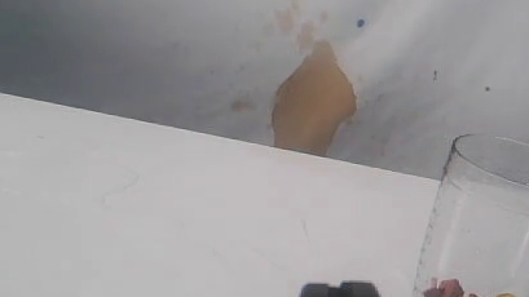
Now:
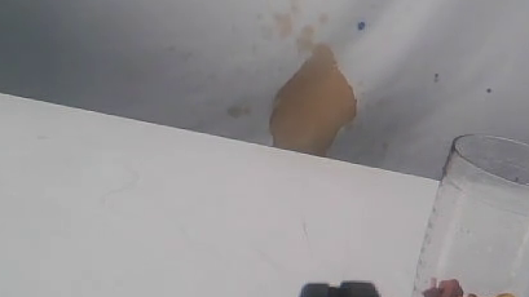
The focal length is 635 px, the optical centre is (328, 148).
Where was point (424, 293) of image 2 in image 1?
[425, 293]
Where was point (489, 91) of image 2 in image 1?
[488, 89]
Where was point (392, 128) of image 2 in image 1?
[392, 126]
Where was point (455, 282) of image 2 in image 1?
[456, 282]
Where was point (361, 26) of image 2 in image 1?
[360, 23]
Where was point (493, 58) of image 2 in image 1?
[493, 57]
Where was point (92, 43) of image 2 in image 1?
[91, 41]
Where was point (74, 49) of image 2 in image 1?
[73, 48]
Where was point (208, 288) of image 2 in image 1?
[209, 288]
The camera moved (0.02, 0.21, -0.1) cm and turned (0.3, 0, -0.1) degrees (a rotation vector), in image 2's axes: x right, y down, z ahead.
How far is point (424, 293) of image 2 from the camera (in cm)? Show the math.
In image 1: (425, 293)
Lens distortion: small
Corrected for the turn = (425, 293) rotated by (-0.3, 0, 0.1) degrees = (425, 297)
Parallax in y = 297 − 293 = 4 px, too small to triangulate
Estimated depth ≈ 43.9 cm
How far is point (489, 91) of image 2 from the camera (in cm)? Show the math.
In image 1: (488, 89)
Lens distortion: small
Corrected for the turn = (488, 89) rotated by (-0.3, 0, 0.1) degrees = (488, 93)
Parallax in y = 93 − 91 = 2 px, too small to triangulate
Estimated depth ≈ 83.6 cm
